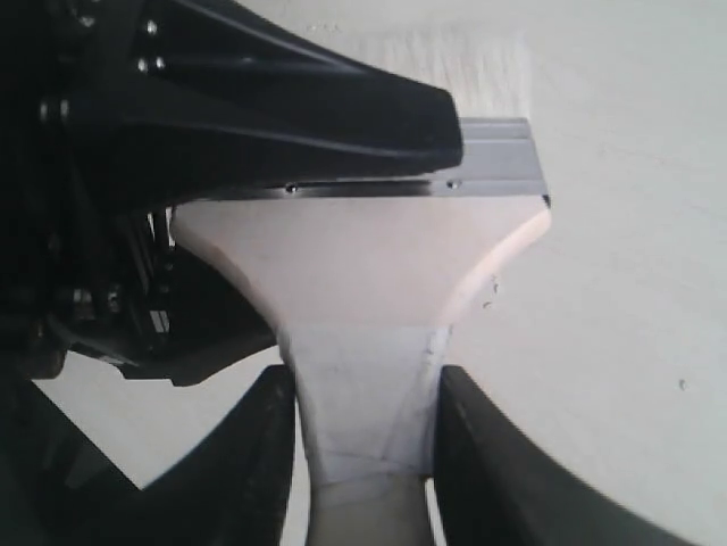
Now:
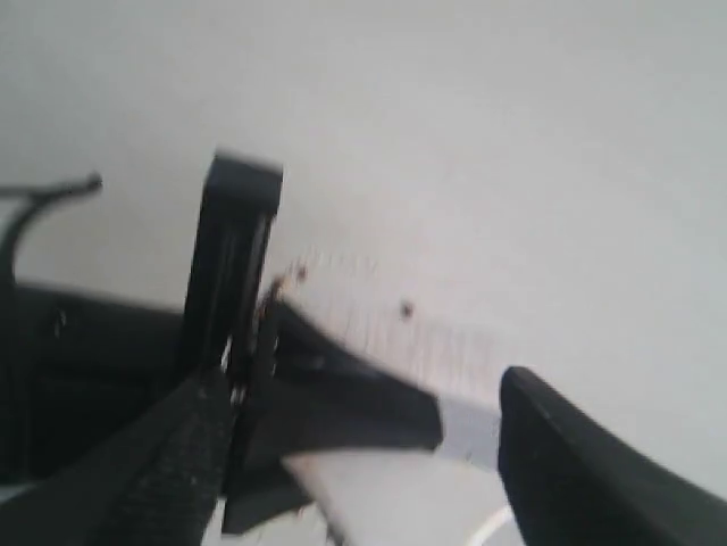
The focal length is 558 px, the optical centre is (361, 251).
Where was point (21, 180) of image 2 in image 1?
out of view
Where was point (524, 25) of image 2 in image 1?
out of view
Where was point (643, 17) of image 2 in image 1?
out of view
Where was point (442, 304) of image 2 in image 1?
[420, 66]
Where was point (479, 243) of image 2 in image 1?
out of view
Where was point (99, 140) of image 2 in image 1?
out of view
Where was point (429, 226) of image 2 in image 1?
out of view
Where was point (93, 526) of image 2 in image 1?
on the gripper
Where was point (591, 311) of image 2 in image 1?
[604, 29]
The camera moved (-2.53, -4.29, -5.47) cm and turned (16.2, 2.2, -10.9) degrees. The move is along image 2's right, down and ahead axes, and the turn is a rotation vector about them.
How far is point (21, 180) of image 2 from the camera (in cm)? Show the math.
Match in image 1: out of view, so can't triangulate
Depth ~ 58.5 cm
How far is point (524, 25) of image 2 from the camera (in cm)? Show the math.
Match in image 1: out of view, so can't triangulate
Depth ~ 46.1 cm
